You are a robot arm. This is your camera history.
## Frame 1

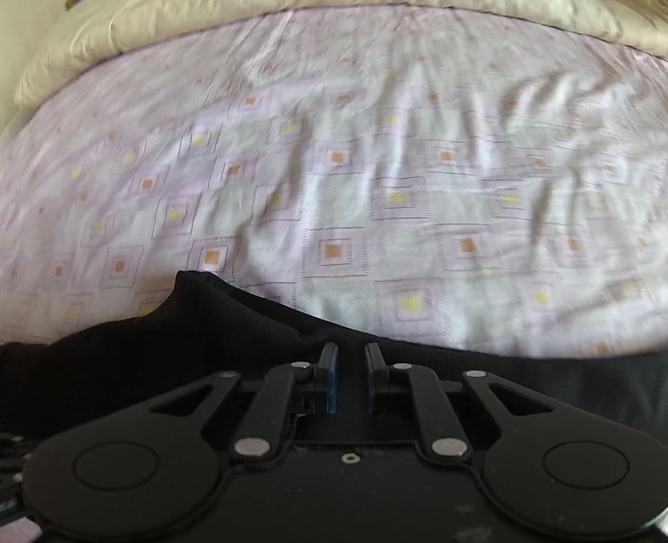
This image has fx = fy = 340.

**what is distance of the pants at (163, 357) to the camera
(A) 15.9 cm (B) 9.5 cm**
(A)

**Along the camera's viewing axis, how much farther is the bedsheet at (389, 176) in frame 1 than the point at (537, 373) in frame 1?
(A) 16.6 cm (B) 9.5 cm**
(B)

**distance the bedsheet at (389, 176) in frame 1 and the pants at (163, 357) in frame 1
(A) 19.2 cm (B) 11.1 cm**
(A)

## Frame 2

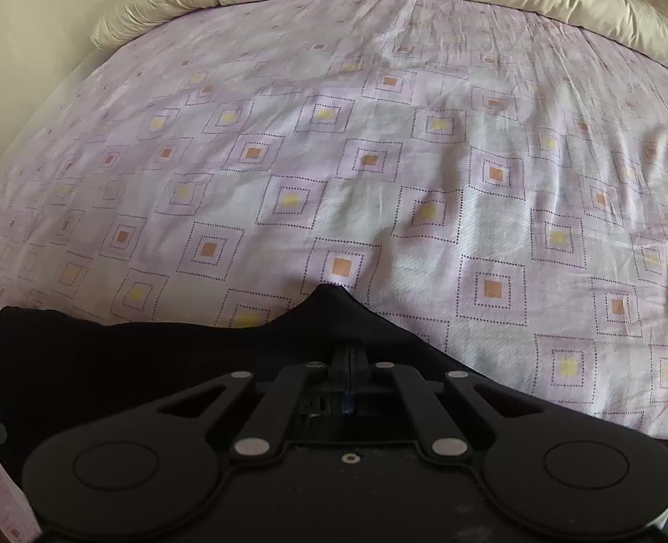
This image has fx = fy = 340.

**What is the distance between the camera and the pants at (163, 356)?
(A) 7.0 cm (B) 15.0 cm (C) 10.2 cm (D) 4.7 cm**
(B)

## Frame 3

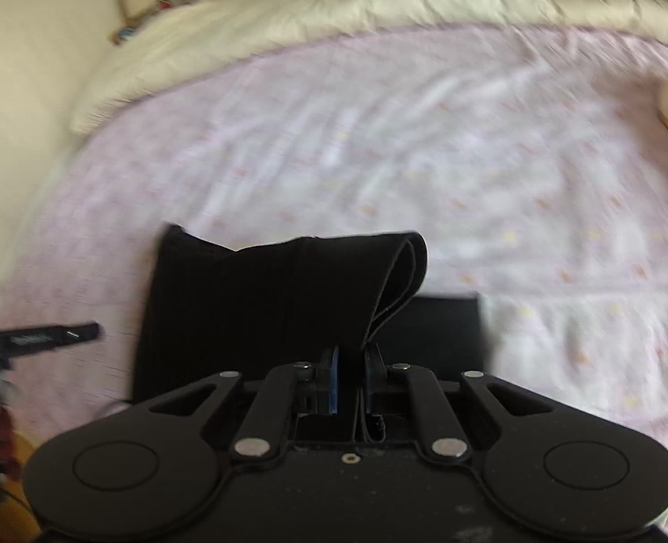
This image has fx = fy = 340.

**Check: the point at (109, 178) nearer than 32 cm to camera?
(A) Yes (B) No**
(B)

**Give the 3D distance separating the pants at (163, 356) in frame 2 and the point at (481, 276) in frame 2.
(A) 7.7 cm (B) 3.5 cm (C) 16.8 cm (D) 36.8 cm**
(C)

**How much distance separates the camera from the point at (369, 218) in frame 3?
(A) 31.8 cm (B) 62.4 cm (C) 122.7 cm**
(A)

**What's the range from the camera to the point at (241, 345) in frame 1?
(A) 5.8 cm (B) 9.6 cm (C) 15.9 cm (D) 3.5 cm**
(C)

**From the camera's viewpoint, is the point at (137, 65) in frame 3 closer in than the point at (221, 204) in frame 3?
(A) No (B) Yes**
(A)

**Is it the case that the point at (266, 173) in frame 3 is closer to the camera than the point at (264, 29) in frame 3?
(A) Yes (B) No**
(A)

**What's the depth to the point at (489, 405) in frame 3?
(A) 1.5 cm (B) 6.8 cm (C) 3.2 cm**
(B)

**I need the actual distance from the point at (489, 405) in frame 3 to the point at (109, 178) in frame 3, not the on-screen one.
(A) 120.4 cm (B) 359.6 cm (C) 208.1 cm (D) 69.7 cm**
(D)

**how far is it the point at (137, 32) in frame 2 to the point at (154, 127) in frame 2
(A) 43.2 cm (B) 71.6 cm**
(A)

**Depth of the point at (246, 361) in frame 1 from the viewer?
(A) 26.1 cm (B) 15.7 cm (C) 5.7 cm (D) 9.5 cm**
(B)

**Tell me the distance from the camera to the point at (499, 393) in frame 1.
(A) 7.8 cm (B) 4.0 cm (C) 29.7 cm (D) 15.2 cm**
(A)

